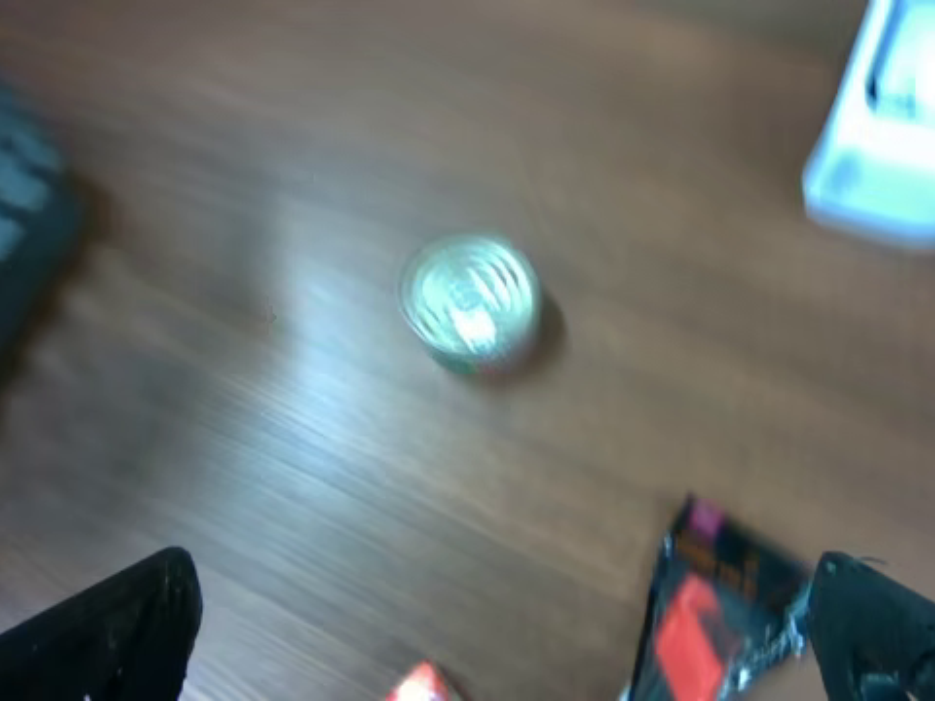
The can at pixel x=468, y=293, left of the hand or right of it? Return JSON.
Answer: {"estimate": "left"}
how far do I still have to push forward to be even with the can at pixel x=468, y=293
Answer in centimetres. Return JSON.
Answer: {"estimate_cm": 25.8}
